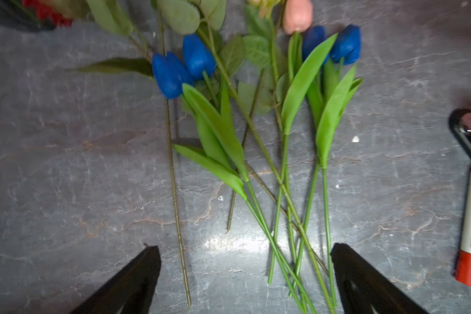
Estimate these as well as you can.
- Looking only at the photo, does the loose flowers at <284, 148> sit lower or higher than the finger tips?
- higher
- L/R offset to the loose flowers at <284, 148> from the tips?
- right: 4.7 centimeters
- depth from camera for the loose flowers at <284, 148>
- 22.2 centimeters
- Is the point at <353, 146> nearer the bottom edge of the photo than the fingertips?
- no
